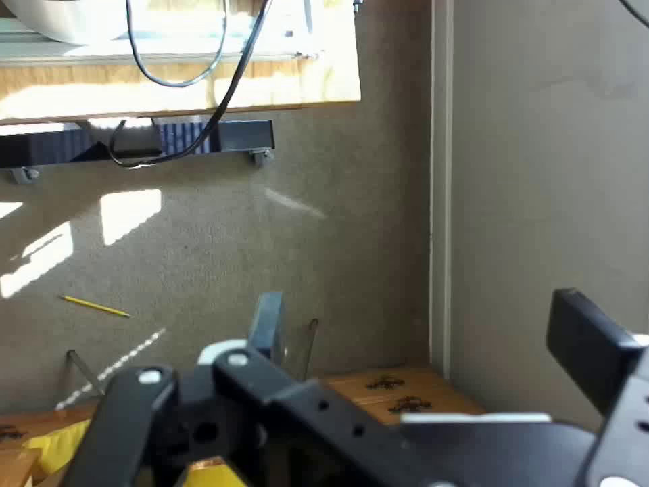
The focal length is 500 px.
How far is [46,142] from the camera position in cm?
107.7

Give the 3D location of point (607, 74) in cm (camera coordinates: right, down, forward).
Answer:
(47.2, -28.2, 82.7)

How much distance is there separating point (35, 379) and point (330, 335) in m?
0.764

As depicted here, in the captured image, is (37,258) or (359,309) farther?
(359,309)

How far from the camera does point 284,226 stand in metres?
1.355

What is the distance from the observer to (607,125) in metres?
0.830

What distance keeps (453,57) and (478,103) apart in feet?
0.585

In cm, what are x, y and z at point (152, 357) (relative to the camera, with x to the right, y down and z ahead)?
(-45.3, 30.0, 130.6)

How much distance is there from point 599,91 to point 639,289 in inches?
13.34

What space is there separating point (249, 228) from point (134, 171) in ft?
1.052

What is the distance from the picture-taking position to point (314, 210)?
1371 mm

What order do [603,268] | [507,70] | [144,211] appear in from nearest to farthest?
[603,268]
[507,70]
[144,211]

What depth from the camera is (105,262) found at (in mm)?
1251

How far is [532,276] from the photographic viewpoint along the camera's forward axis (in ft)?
3.340

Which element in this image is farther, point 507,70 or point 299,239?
point 299,239

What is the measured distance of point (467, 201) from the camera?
1.239 metres

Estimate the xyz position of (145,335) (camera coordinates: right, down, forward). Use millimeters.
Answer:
(-467, 241, 1296)

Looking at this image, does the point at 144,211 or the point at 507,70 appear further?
the point at 144,211

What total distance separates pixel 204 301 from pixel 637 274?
98.4cm

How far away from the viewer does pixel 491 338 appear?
1161mm

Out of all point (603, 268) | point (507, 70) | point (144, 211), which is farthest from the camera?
point (144, 211)

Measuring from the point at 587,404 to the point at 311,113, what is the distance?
935 mm

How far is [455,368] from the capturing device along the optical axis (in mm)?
1317
